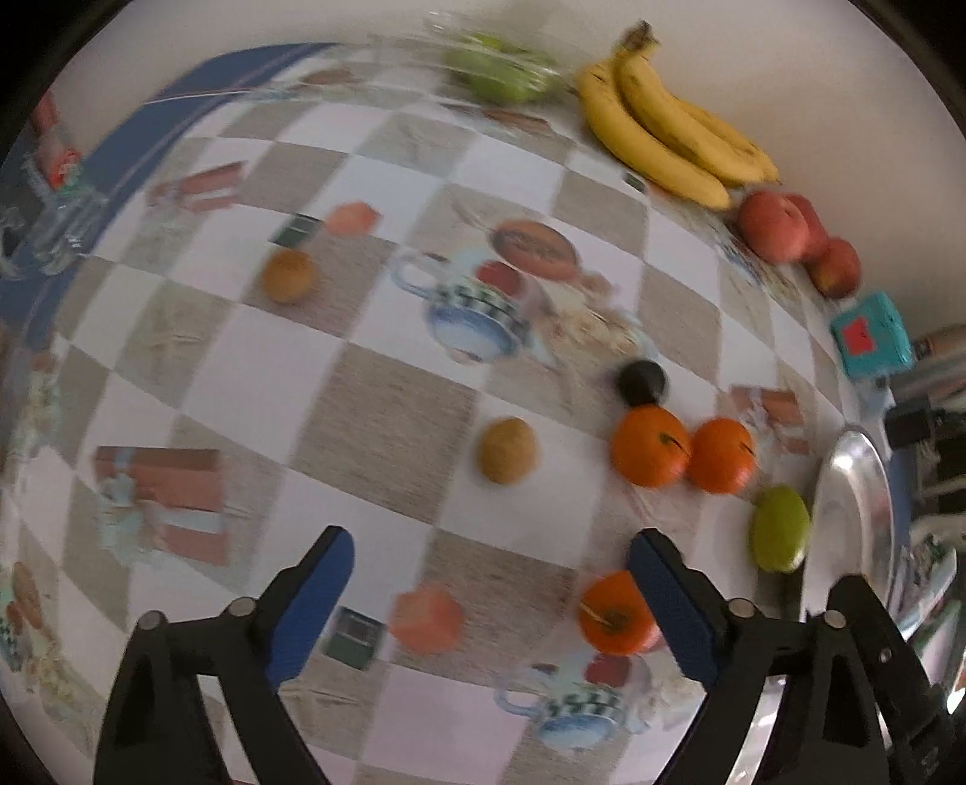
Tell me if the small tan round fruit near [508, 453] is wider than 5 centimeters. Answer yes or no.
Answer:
no
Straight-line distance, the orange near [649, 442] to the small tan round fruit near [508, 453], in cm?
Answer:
6.1 centimeters
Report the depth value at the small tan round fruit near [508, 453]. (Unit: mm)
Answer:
140 millimeters
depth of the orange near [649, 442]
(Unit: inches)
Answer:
5.8 inches
